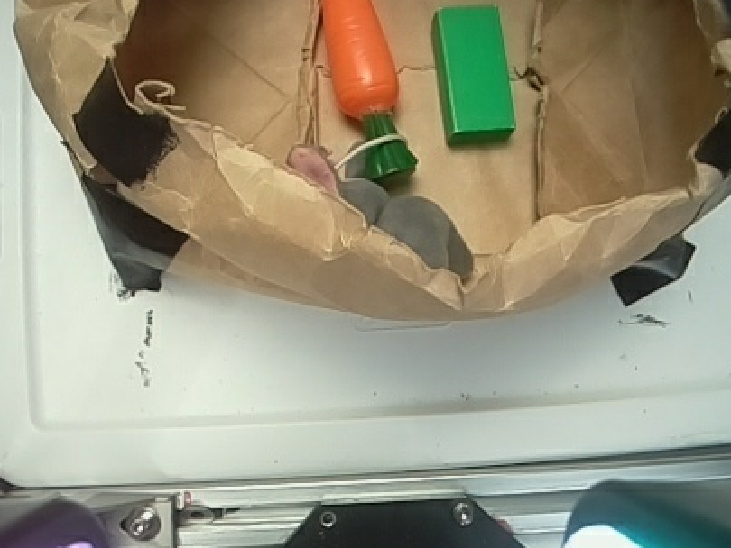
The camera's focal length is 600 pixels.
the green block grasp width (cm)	3.2
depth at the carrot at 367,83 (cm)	26.2
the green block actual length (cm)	6.3
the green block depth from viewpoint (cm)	27.1
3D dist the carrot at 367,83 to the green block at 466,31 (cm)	5.6
